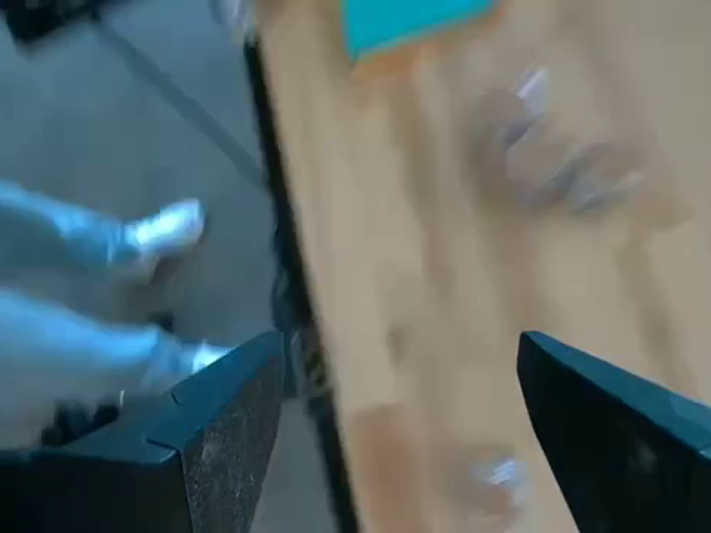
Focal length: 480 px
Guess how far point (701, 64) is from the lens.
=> approx. 0.333 metres
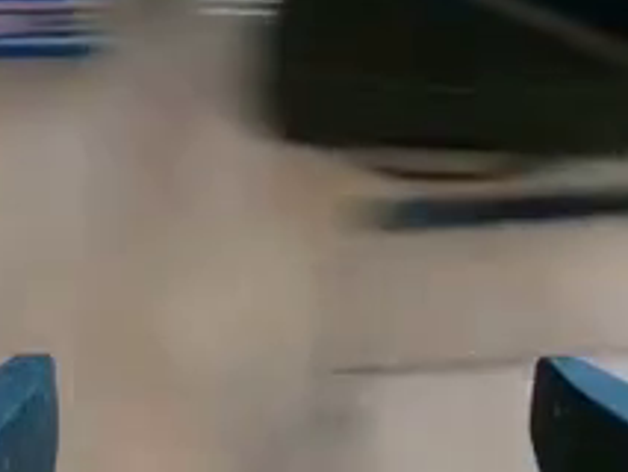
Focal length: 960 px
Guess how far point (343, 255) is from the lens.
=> approx. 0.477 metres
